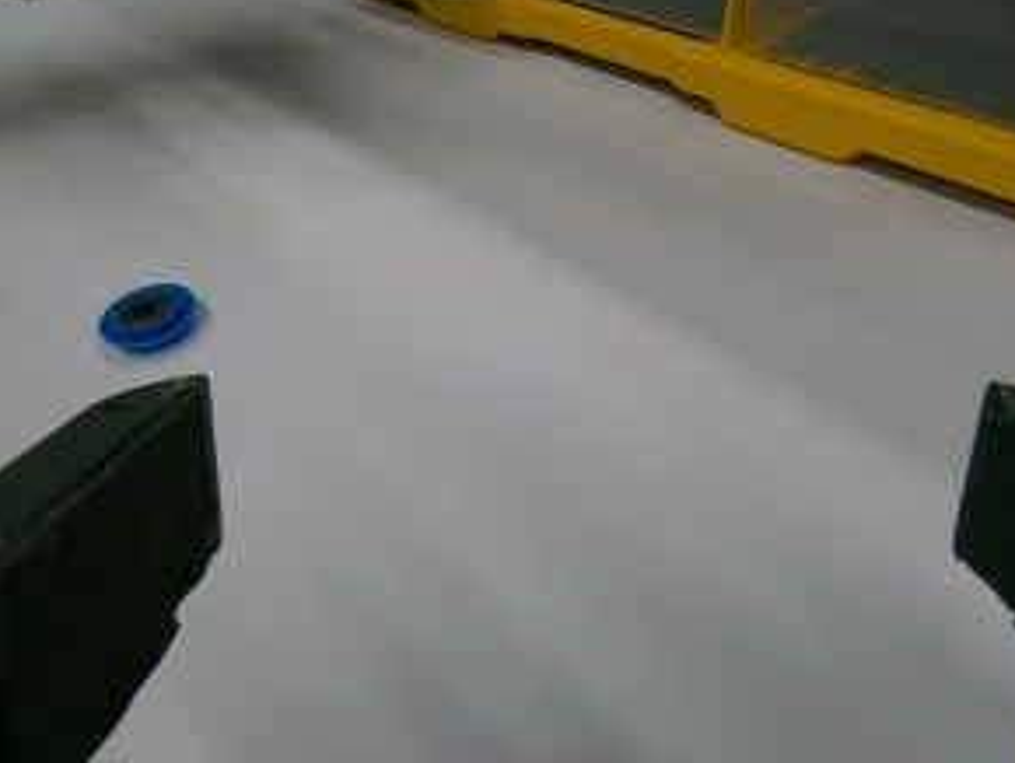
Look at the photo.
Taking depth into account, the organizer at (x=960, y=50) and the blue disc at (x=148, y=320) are 0.273 m apart.
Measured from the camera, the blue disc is 0.234 m away.
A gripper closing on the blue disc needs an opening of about 0.029 m.
